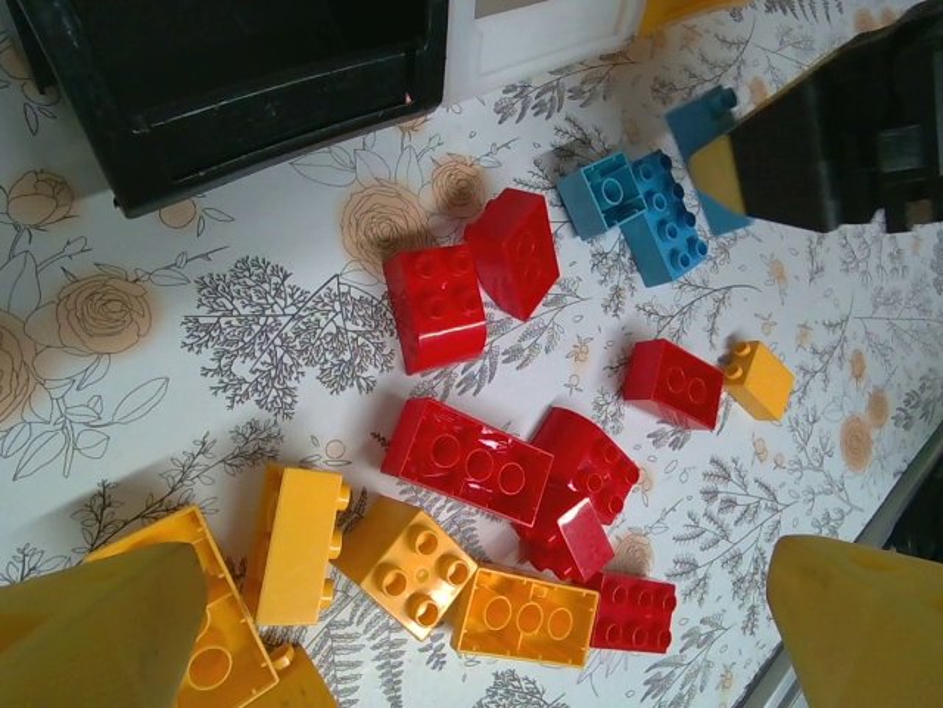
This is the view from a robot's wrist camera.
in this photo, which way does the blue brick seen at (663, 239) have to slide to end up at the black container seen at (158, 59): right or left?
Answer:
Left
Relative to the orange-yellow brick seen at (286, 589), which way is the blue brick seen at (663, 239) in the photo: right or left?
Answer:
Right
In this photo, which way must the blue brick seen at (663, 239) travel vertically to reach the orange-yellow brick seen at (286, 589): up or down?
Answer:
Down
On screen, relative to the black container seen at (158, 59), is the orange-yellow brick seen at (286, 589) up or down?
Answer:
Down
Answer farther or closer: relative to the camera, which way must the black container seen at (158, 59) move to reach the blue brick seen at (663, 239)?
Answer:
Farther
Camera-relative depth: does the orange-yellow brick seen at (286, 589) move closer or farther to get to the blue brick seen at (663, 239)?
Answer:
Farther
